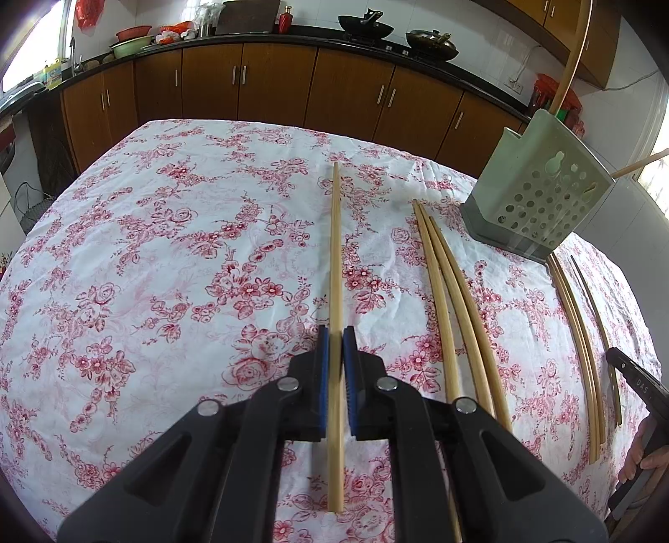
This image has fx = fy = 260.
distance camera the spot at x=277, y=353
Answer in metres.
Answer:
Approximately 0.119 metres.
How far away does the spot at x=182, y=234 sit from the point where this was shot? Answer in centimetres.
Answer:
It's roughly 15.1 centimetres from the lens.
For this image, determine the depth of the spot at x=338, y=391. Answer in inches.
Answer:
Depth: 4.4 inches.
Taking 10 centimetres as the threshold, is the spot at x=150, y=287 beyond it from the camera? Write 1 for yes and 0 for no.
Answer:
1
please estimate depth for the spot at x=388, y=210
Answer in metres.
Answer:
Roughly 0.213 metres.
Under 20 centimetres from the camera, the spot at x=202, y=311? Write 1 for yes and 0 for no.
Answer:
1
